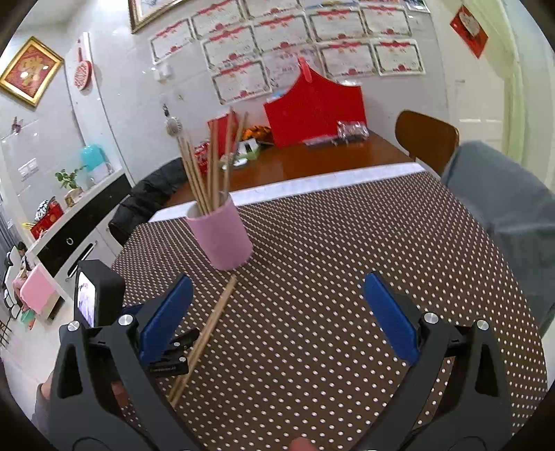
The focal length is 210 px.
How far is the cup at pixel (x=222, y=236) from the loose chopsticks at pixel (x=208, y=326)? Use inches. 5.4
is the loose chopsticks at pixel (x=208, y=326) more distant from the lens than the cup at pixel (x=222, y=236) No.
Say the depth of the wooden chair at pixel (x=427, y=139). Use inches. 24.6
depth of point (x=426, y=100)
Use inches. 32.7
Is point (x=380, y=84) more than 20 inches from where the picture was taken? Yes.
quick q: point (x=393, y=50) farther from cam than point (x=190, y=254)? Yes.
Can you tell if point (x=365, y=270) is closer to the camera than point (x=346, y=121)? Yes.
